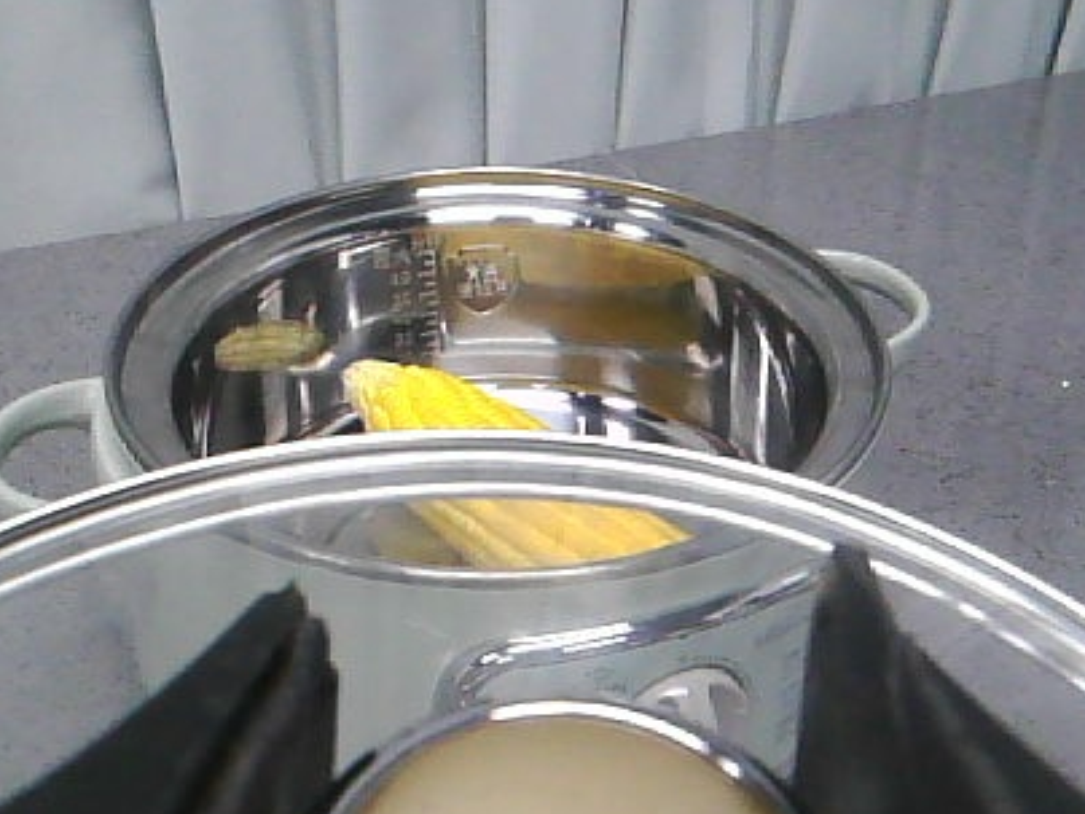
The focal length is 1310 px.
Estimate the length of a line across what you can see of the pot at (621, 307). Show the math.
Real size ~ 26.3 cm
Edge pixels: (112, 345), (928, 313)
Apparent size = sqrt((928 - 112)**2 + (345 - 313)**2) = 817 px
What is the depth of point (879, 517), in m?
0.19
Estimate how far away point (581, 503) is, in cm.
19.9
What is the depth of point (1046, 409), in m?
0.63
